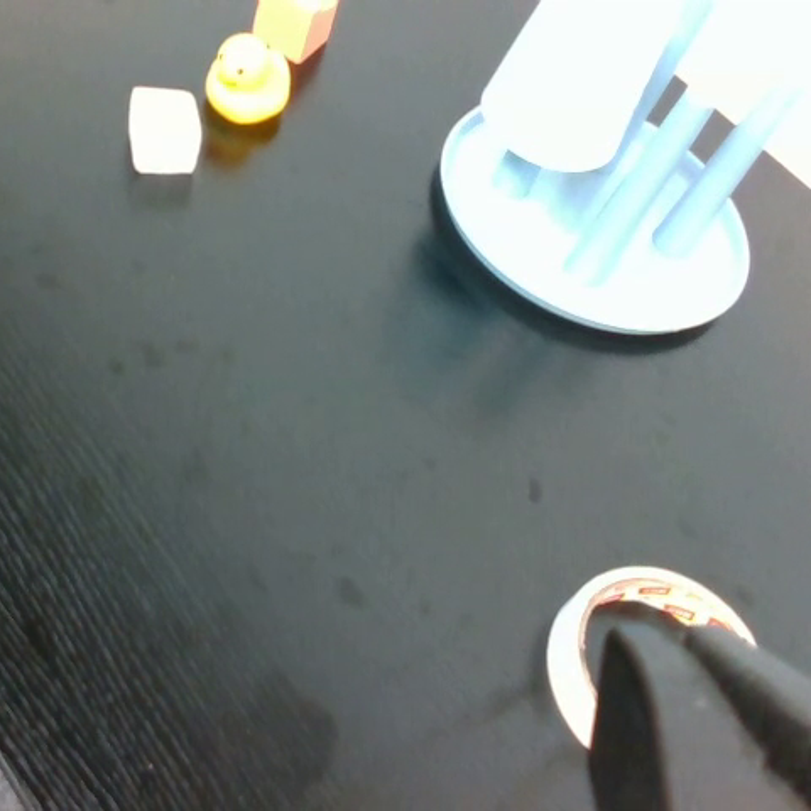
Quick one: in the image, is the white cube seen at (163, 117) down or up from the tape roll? up
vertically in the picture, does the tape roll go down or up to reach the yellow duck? up
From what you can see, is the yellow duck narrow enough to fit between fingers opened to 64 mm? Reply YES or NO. YES
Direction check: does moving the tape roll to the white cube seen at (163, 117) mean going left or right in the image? left
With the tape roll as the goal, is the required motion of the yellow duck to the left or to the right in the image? right
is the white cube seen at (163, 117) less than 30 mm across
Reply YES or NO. NO
